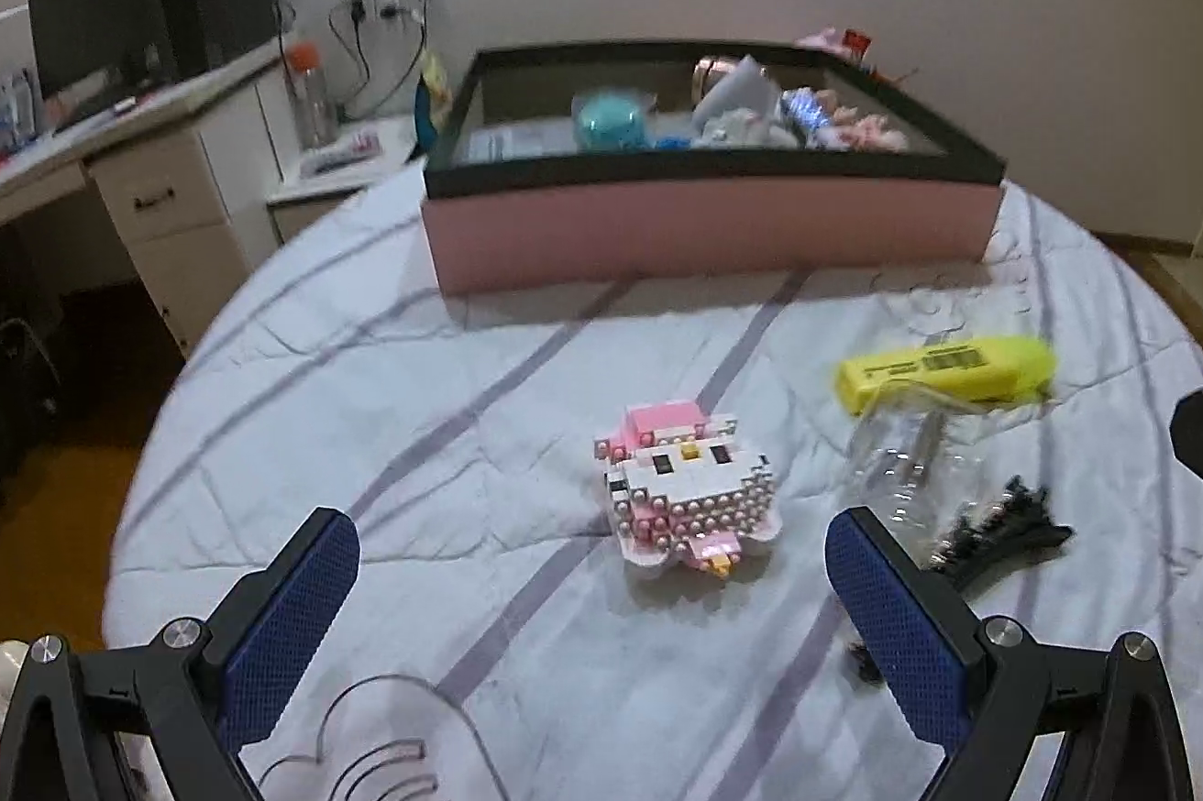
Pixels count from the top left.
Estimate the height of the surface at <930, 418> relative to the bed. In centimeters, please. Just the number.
0.0
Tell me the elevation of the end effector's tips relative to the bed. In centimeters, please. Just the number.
2.4
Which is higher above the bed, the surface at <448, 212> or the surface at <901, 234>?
surface at <448, 212>
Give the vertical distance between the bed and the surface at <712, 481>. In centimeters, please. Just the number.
2.2
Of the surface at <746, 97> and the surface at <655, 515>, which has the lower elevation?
surface at <655, 515>
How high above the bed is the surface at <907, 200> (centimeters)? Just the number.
3.4
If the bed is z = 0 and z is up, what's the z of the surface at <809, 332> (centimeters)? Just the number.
0.0
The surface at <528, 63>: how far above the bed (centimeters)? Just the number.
4.6
